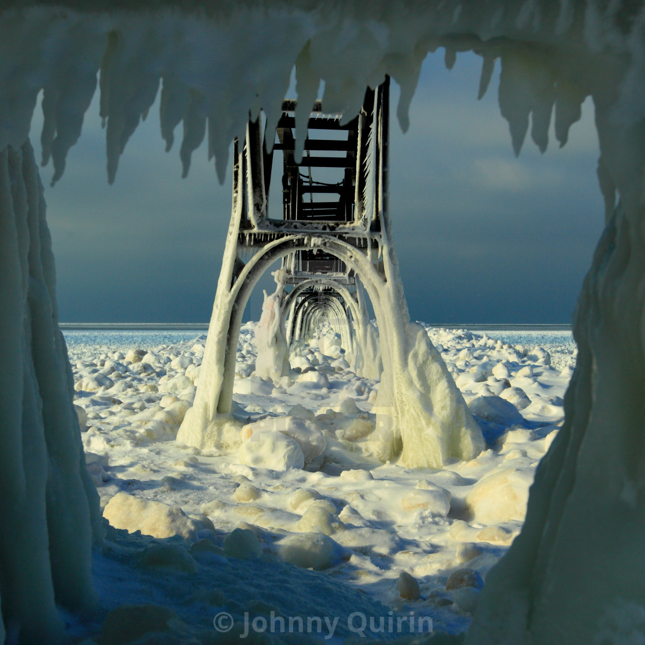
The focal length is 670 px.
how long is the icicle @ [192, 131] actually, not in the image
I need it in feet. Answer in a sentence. It's 1.4 feet long.
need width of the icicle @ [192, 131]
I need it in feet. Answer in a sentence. I'd estimate 0.4 feet.
